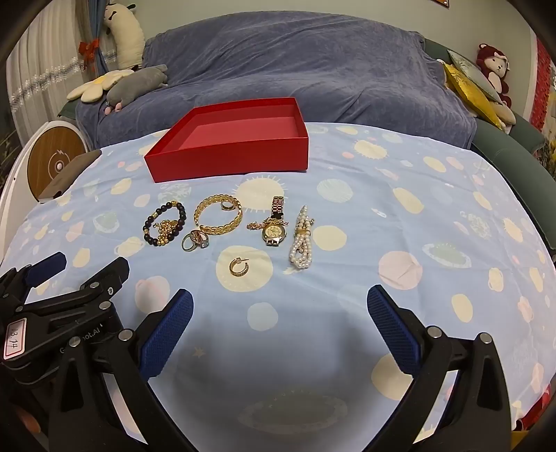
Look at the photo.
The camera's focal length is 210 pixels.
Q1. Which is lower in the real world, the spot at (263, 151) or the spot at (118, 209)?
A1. The spot at (118, 209)

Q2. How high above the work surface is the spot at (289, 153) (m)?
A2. 0.030 metres

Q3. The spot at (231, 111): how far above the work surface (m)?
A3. 0.022 metres

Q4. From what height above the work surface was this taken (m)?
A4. 0.166 metres

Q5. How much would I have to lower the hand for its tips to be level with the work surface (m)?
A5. 0.045 metres

